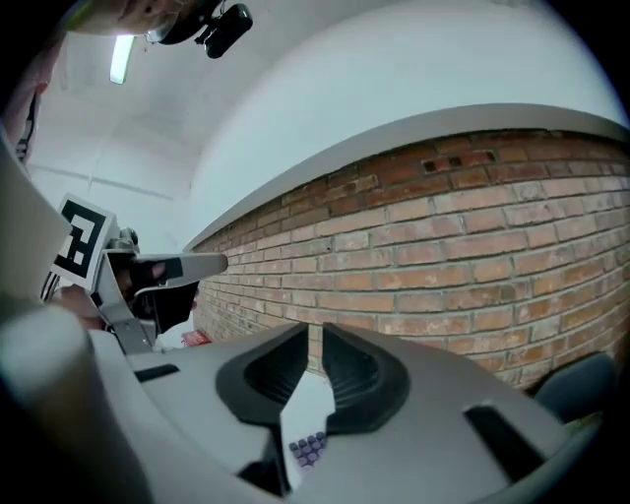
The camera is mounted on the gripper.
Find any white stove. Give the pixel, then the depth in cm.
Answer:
not in view
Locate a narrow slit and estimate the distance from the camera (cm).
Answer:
(315, 336), 45.5 cm
